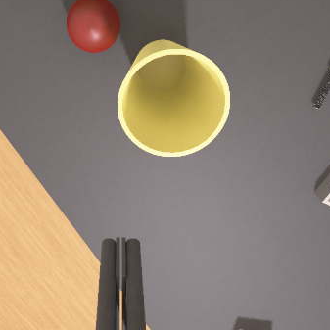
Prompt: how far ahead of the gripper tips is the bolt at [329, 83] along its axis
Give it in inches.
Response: about 8.4 inches

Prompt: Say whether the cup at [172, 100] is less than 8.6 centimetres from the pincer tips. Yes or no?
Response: no

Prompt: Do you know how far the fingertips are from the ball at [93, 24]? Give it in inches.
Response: about 7.7 inches

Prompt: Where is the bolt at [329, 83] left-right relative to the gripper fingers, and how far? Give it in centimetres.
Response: right by 18.1 centimetres

